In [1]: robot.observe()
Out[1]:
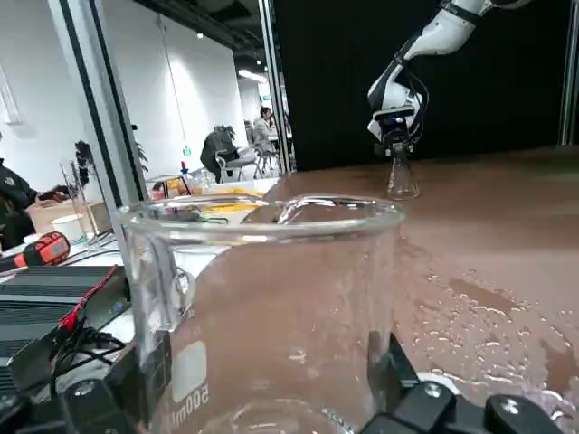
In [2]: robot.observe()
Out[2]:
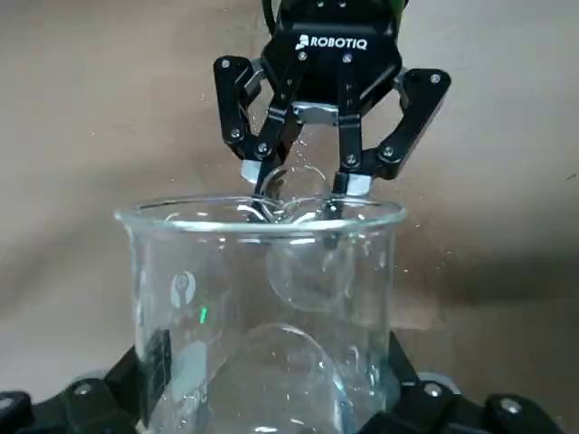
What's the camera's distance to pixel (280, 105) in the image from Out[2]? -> Relative to the camera, pixel (280, 105) in the image from Out[2] sits at a depth of 0.19 m.
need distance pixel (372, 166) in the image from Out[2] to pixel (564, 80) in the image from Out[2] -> Between pixel (372, 166) in the image from Out[2] and pixel (564, 80) in the image from Out[2], the distance is 0.33 m.
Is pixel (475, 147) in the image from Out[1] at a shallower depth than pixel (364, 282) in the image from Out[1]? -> No
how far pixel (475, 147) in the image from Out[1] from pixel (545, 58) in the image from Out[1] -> Pixel (475, 147) in the image from Out[1] and pixel (545, 58) in the image from Out[1] sit about 0.40 m from each other.
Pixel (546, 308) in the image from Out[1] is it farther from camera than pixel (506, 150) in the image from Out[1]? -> No
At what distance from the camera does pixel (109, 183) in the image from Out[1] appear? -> Looking through the camera, pixel (109, 183) in the image from Out[1] is about 0.43 m away.
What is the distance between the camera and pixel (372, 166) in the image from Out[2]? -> The range from the camera to pixel (372, 166) in the image from Out[2] is 0.18 m.
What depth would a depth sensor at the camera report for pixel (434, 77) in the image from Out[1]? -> The z-distance from the camera to pixel (434, 77) in the image from Out[1] is 1.43 m.
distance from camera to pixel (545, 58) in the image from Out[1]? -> The distance from the camera to pixel (545, 58) in the image from Out[1] is 1.35 m.
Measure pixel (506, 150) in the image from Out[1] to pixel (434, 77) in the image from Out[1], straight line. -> Pixel (506, 150) in the image from Out[1] and pixel (434, 77) in the image from Out[1] sit about 0.43 m from each other.
